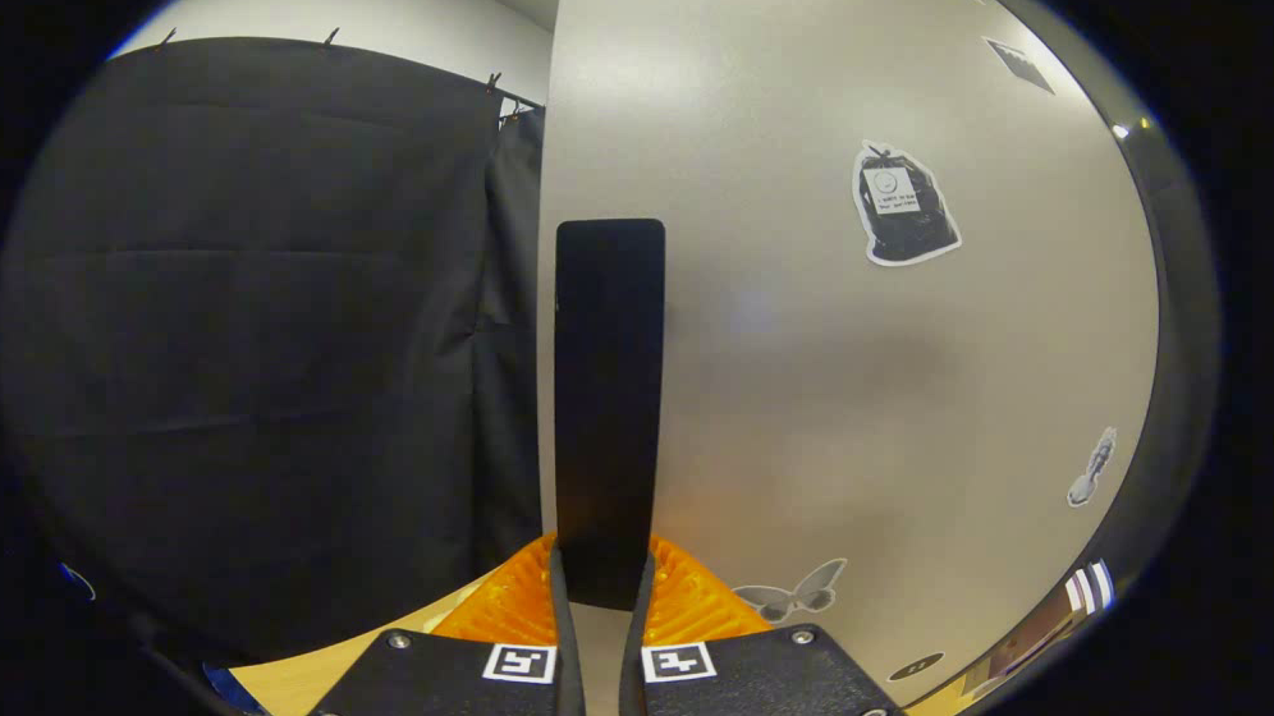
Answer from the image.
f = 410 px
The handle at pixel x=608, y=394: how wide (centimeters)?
3.2 centimeters

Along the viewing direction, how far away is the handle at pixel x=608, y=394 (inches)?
4.9 inches

